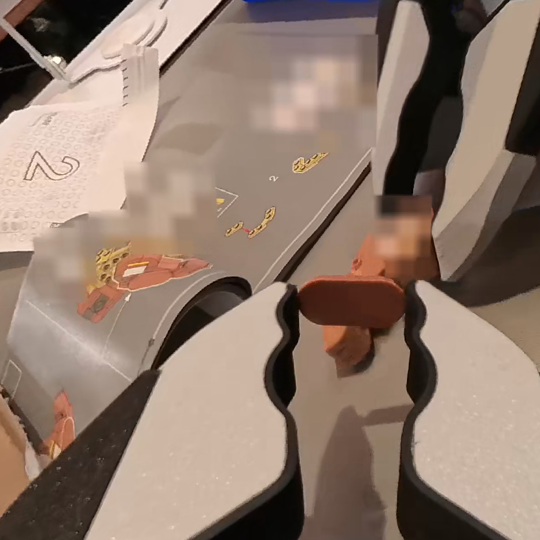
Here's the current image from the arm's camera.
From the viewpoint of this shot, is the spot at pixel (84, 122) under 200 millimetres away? no
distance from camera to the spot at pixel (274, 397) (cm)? 8.6 centimetres
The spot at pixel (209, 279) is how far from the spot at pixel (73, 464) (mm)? 136 millimetres
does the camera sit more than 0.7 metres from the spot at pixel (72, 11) yes
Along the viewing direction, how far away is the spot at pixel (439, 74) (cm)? 17.8 centimetres
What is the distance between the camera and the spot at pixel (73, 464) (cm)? 7.7 centimetres
